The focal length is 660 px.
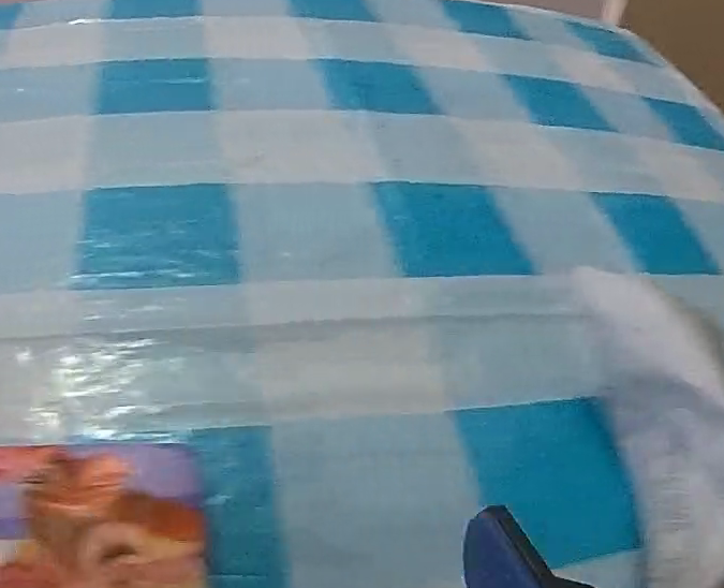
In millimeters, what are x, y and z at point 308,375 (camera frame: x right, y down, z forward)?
(-16, 24, 195)

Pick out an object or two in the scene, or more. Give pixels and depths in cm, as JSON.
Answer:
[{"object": "crumpled whitish wrapper", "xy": [674, 438], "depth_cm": 18.2}, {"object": "blue-checked tablecloth", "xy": [261, 245], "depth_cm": 23.0}]

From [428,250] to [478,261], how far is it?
0.065 ft

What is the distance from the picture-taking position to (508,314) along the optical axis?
231mm

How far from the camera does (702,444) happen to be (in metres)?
0.173

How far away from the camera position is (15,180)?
23.1 cm

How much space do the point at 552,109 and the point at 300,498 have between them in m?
0.275

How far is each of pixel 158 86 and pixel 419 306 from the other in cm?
17.1

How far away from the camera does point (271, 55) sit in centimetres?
33.6

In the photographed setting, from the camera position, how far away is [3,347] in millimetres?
178

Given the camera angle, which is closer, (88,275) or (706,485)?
(706,485)

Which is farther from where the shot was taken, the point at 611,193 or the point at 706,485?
the point at 611,193

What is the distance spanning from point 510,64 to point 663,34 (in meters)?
0.915

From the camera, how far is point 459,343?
0.216 meters

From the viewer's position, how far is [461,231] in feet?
0.848

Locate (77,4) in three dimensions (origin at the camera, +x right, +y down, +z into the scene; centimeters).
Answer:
(-16.7, -18.4, 35.2)

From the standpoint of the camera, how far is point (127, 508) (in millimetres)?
129

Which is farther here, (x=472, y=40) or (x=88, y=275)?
(x=472, y=40)
